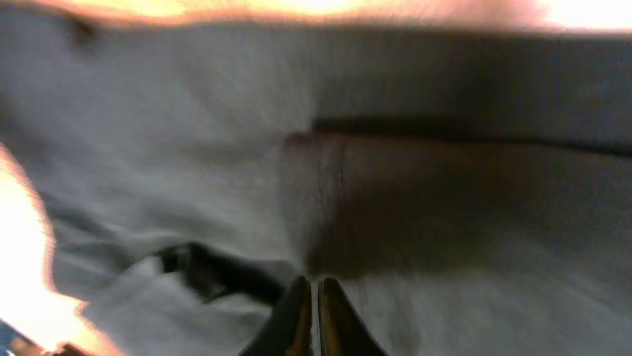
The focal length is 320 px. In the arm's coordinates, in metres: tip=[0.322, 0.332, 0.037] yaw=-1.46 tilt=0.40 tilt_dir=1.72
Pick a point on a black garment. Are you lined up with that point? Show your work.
Black garment: pixel (398, 159)
Going straight down, the gripper lands at: (348, 233)
Gap right in the image: about 0.015 m
Gap up in the image: about 0.032 m
Image right, in the arm's axes = (cos(yaw), sin(yaw)) = (cos(-1.46), sin(-1.46)) = (0.111, -0.994)
Image up, in the arm's axes = (-sin(yaw), cos(yaw)) = (0.994, 0.111)
Move = gap right * image right + gap up * image up = 0.015 * (0.111, -0.994) + 0.032 * (0.994, 0.111) = (0.033, -0.011) m
New position = tip + move = (0.322, 0.332) + (0.033, -0.011) = (0.355, 0.321) m
Distance to move = sqrt(0.033^2 + (-0.011)^2) = 0.035 m
Lined up (within 0.02 m)? 0.035 >= 0.02, so no
